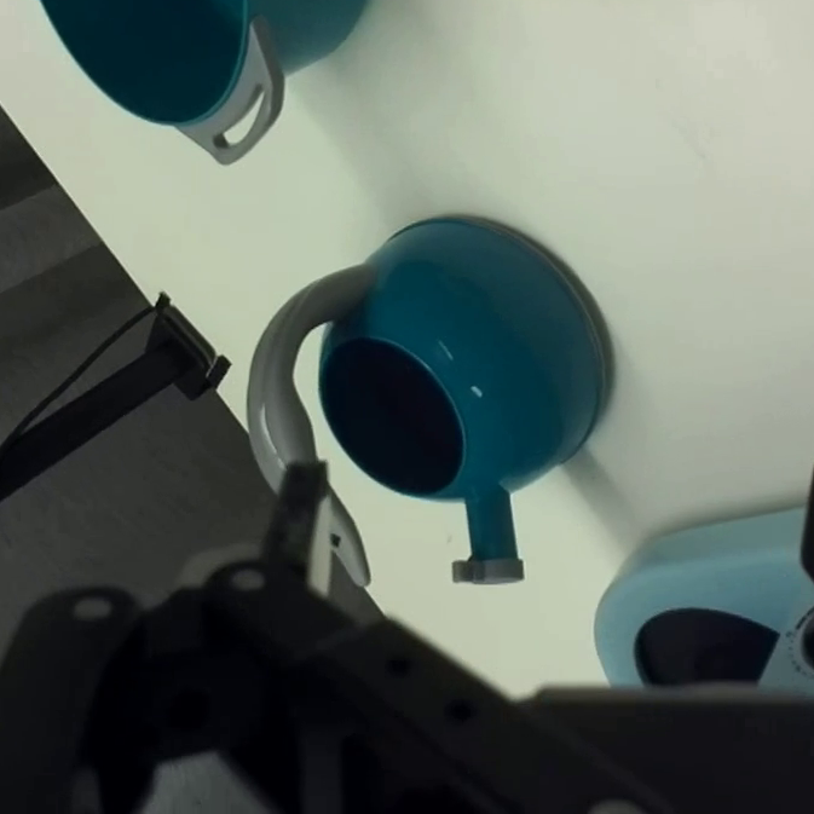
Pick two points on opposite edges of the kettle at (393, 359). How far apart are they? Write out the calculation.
Real size ≈ 13.2 cm
Edges: (283, 305), (574, 450)
Apparent size = √((574 − 283)² + (450 − 305)²) = 325 px
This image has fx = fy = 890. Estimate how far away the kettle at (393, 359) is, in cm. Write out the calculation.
Distance = focal length × real size ÷ apparent size = 890 × 13.2 ÷ 325 = 36.1 cm
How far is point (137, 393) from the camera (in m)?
0.533
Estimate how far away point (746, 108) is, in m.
0.281
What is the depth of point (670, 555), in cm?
35.5
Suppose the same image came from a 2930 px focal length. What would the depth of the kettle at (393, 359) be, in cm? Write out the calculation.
Distance = focal length × real size ÷ apparent size = 2930 × 13.2 ÷ 325 = 119.0 cm
